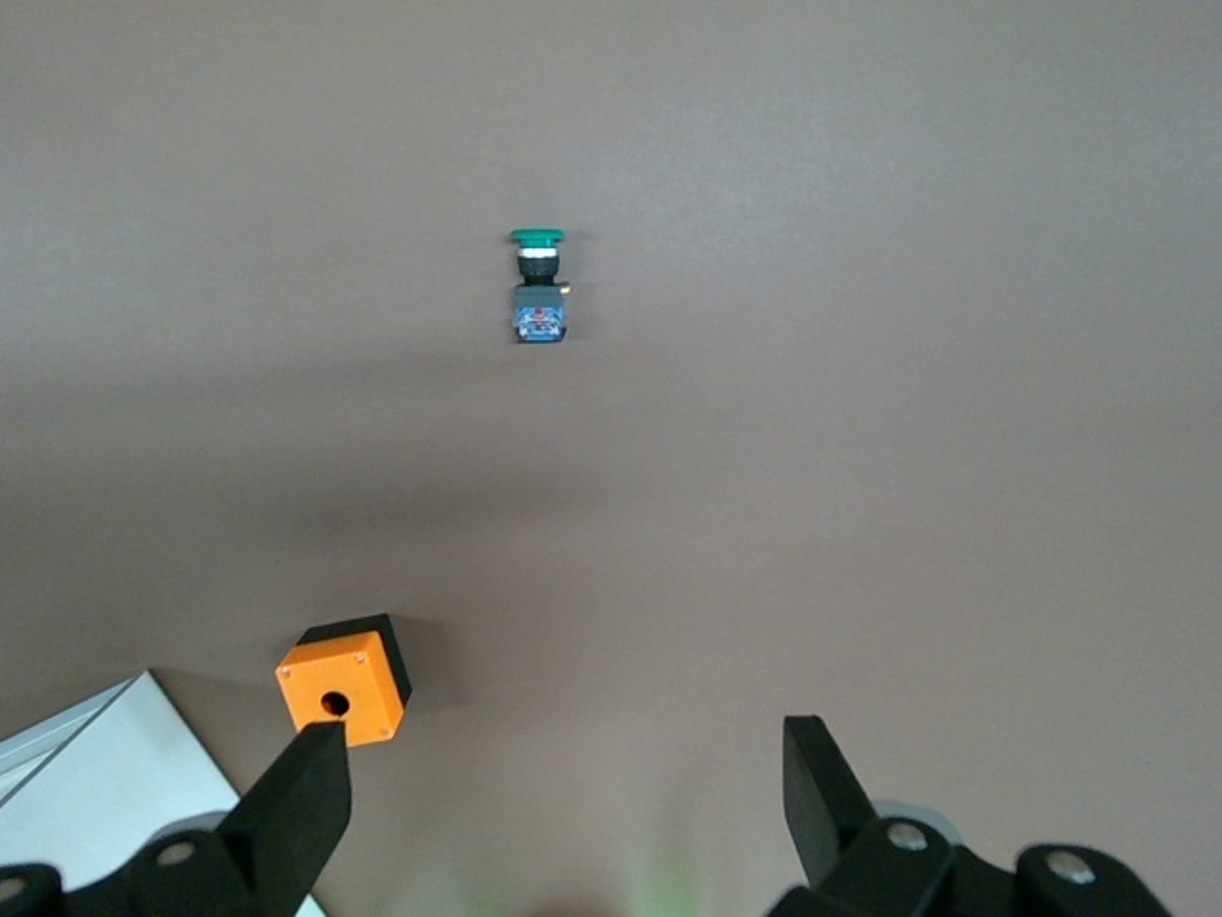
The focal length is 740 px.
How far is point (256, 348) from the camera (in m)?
0.551
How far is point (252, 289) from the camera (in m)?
0.539
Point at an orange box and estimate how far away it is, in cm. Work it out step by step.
Position in the image: (346, 684)
Opposite edges: (283, 697), (405, 673)
Size in the image = √((405 - 283)² + (697 - 673)²) = 124 px
True size ≈ 9.2 cm
Distance = focal length × true size / size in the image = 740 × 9.2 / 124 = 54.9 cm
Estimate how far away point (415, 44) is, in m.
0.497
